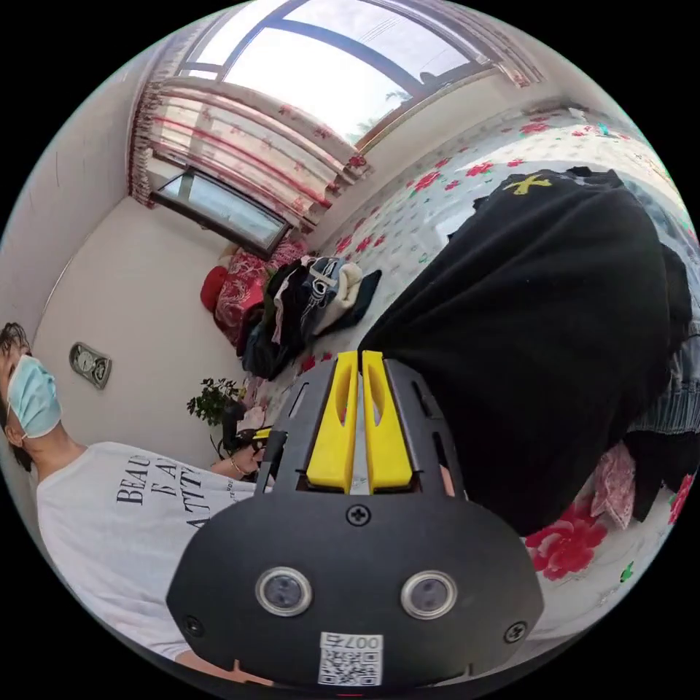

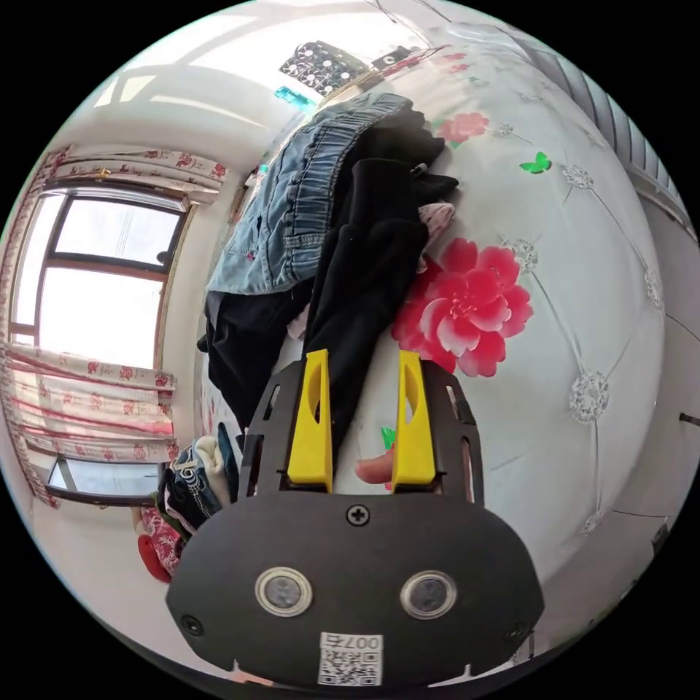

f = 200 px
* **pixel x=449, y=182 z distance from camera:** 0.22 m.
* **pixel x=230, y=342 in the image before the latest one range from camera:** 2.05 m.
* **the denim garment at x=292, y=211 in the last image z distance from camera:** 0.31 m.
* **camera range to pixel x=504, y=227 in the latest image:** 0.19 m.
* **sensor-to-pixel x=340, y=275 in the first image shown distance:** 0.85 m.
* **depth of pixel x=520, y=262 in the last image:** 0.18 m.
